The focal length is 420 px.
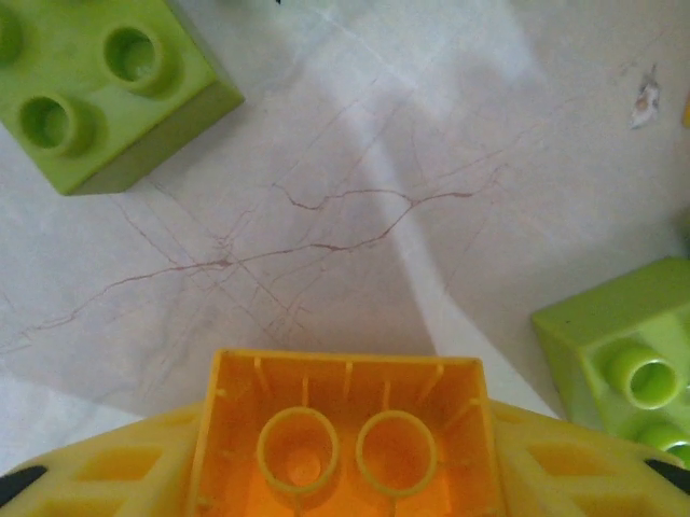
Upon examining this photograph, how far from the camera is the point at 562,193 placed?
0.085 meters

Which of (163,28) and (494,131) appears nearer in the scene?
(163,28)

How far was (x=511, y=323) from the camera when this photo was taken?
0.090 meters

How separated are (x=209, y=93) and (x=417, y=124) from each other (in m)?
0.039

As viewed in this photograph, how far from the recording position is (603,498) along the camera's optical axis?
5.7 centimetres

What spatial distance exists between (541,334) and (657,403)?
0.022 m

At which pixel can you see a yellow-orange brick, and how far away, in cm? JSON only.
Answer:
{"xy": [346, 409], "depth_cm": 8.1}

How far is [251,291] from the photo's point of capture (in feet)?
0.290

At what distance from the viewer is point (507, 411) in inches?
3.14

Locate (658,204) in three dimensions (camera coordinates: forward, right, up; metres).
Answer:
(0.085, 0.065, 0.011)

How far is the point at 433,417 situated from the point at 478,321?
2.2 centimetres

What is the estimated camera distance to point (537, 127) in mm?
82

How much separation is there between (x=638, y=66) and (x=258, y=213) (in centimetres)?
7.9

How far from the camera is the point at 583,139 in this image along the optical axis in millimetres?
82

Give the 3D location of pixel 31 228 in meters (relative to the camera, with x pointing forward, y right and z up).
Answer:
(0.086, -0.063, 0.006)

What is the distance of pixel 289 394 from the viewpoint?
7.8 centimetres

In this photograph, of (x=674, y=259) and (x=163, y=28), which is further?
(x=674, y=259)
